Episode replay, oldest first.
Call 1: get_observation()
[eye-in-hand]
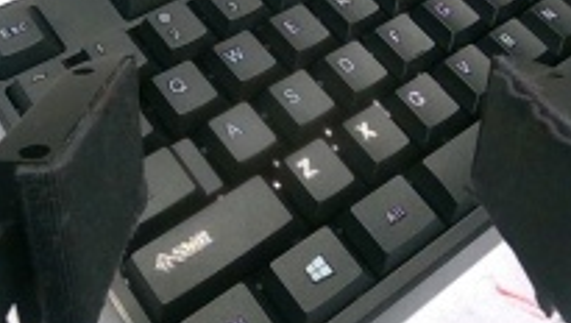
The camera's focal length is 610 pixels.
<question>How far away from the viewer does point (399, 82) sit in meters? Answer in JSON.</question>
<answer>{"estimate_m": 0.169}</answer>
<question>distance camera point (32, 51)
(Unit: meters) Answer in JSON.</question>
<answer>{"estimate_m": 0.157}</answer>
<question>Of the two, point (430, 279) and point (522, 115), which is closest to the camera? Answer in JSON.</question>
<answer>{"estimate": "point (522, 115)"}</answer>
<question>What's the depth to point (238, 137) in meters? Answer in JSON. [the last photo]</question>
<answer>{"estimate_m": 0.149}</answer>
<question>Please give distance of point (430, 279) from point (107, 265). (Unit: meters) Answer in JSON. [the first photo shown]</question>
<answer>{"estimate_m": 0.093}</answer>
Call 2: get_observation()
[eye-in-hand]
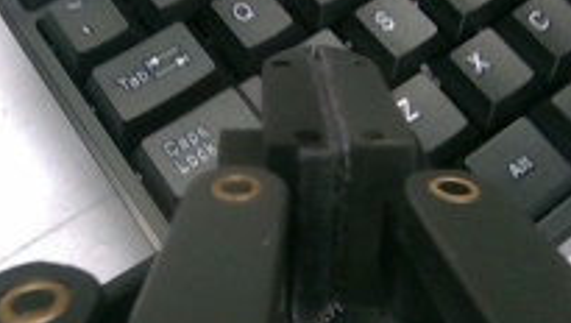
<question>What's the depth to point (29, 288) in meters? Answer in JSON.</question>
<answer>{"estimate_m": 0.060}</answer>
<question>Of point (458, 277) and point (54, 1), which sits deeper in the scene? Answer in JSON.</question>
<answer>{"estimate": "point (54, 1)"}</answer>
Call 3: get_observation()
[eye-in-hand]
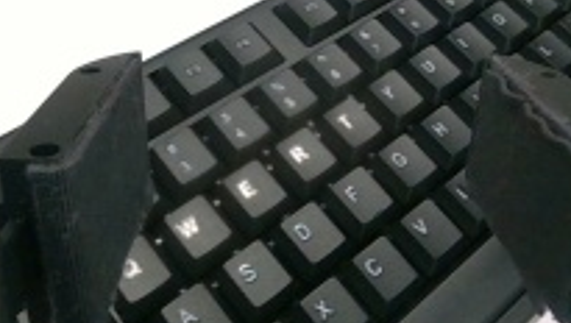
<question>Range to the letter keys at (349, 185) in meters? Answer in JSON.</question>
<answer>{"estimate_m": 0.170}</answer>
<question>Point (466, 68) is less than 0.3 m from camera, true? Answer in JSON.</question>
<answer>{"estimate": true}</answer>
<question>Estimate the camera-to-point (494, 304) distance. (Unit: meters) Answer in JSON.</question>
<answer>{"estimate_m": 0.163}</answer>
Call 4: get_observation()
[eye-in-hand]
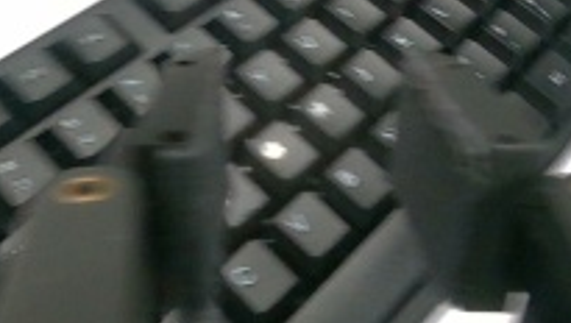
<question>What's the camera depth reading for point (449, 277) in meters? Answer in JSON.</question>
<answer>{"estimate_m": 0.092}</answer>
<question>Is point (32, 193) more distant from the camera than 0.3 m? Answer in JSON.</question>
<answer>{"estimate": false}</answer>
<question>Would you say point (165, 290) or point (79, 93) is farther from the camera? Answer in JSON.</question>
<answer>{"estimate": "point (79, 93)"}</answer>
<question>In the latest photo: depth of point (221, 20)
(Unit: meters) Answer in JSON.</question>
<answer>{"estimate_m": 0.175}</answer>
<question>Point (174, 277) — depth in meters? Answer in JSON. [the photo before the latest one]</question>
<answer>{"estimate_m": 0.150}</answer>
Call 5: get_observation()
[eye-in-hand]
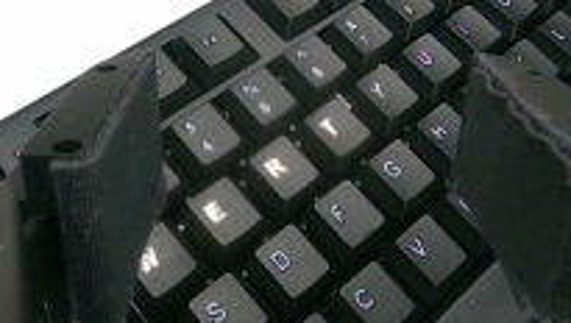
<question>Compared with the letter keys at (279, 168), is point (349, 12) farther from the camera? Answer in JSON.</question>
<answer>{"estimate": true}</answer>
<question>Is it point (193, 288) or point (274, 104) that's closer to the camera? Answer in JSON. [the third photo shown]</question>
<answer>{"estimate": "point (193, 288)"}</answer>
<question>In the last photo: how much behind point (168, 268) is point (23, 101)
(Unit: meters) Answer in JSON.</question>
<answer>{"estimate_m": 0.037}</answer>
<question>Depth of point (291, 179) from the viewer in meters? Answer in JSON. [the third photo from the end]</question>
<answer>{"estimate_m": 0.170}</answer>
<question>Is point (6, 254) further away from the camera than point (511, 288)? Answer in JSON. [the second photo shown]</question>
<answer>{"estimate": true}</answer>
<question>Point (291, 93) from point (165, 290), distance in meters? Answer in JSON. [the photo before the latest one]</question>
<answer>{"estimate_m": 0.089}</answer>
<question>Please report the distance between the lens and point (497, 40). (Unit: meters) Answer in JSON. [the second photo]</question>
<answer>{"estimate_m": 0.127}</answer>
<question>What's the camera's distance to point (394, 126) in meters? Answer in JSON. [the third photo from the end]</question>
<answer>{"estimate_m": 0.185}</answer>
